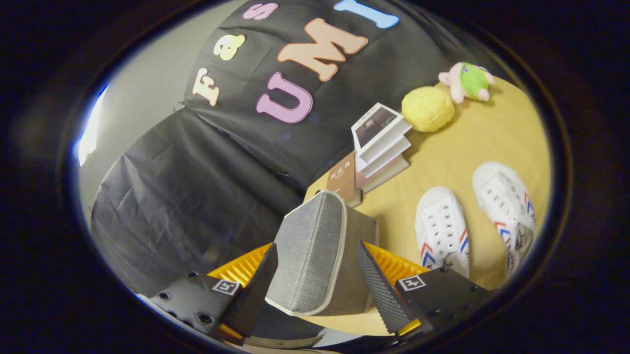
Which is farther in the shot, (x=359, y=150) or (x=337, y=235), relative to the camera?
(x=359, y=150)

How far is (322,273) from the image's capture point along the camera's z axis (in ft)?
0.65

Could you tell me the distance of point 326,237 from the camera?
24.0 centimetres

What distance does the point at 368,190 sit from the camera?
48.2cm

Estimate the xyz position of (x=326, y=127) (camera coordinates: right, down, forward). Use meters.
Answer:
(0.048, -0.370, 0.873)

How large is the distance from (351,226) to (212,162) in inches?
37.58

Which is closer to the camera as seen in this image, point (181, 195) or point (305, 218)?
point (305, 218)

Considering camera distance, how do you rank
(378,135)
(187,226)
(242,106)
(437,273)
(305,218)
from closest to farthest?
(437,273) → (305,218) → (378,135) → (187,226) → (242,106)

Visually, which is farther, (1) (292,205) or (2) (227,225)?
(1) (292,205)

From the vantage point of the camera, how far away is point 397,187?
15.28 inches

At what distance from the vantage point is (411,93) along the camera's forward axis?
371mm

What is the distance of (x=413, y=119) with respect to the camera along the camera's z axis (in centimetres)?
35.3

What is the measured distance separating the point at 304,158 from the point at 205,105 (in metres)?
0.89

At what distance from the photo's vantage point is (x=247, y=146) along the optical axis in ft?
3.30

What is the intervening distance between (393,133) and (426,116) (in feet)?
0.36

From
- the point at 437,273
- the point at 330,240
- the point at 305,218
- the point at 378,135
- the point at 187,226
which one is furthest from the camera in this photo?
the point at 187,226

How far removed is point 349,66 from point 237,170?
0.94 meters

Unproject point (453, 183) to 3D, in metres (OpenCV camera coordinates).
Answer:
(0.274, 0.000, 0.245)

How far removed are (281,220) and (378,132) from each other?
0.78 metres

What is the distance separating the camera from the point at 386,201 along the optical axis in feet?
1.30

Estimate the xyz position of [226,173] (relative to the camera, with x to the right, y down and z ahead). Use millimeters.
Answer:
(-565, -69, 886)

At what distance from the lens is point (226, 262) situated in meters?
0.62

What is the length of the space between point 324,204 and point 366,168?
8.85 inches
